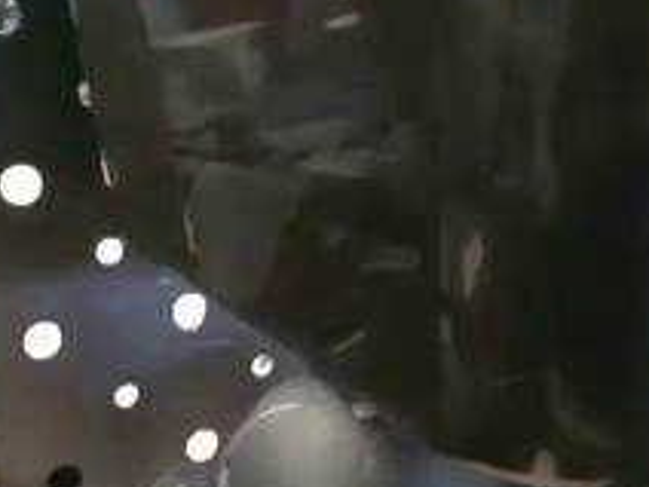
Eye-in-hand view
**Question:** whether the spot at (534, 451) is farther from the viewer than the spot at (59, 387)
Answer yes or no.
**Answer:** No.

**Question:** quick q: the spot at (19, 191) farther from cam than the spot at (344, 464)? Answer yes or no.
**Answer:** Yes.

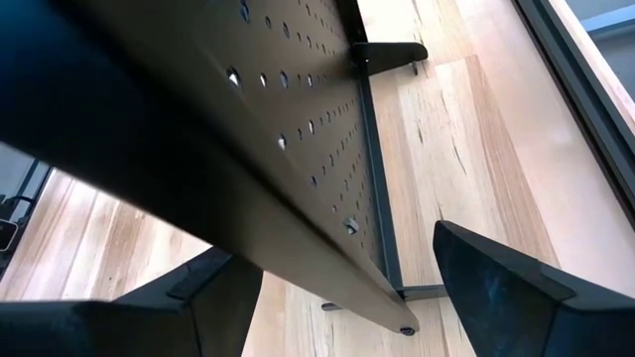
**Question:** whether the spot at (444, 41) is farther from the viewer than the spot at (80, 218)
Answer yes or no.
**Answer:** No.

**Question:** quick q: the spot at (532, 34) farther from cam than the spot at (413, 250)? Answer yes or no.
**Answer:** Yes.

